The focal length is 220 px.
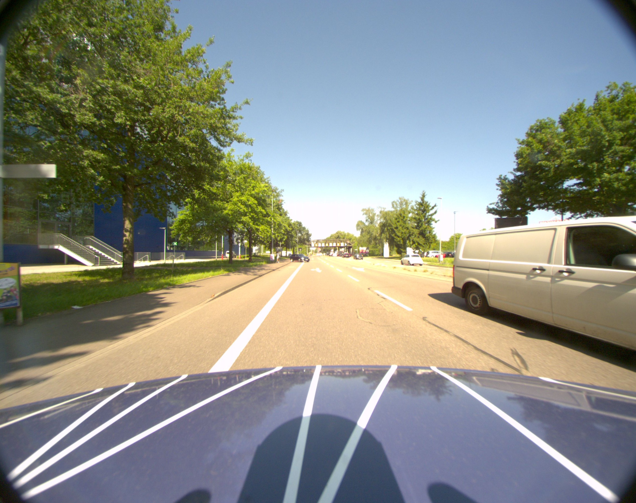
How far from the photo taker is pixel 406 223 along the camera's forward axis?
52207 millimetres

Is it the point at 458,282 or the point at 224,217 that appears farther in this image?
the point at 224,217

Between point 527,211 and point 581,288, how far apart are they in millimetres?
23708

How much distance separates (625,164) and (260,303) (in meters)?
27.2

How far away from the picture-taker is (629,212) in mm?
16202

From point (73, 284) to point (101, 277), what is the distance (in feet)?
7.72

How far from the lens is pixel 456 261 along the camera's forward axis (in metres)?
5.70

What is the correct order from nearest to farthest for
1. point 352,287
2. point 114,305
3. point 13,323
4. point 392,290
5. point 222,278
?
1. point 13,323
2. point 114,305
3. point 392,290
4. point 352,287
5. point 222,278

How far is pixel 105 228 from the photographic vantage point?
25769 millimetres

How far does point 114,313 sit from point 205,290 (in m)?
3.50

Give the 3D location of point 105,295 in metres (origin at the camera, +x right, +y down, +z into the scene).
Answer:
(-6.74, 1.32, 7.05)

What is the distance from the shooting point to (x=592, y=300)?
2.97 metres

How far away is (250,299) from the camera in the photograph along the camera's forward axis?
8053 millimetres

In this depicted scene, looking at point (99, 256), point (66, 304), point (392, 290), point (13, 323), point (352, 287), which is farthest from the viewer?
point (99, 256)

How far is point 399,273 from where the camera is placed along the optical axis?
15.3m

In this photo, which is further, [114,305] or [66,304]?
[114,305]

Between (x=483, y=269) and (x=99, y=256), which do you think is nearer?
(x=483, y=269)

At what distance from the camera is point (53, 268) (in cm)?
1753

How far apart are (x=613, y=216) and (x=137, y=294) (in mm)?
29943

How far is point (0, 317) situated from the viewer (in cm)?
416

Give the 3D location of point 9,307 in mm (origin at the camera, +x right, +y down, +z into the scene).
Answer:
(-5961, 1032, 4299)

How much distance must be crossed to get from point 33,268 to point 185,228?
35.5 ft

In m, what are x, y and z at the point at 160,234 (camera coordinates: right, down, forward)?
(-24.99, -3.08, 35.26)
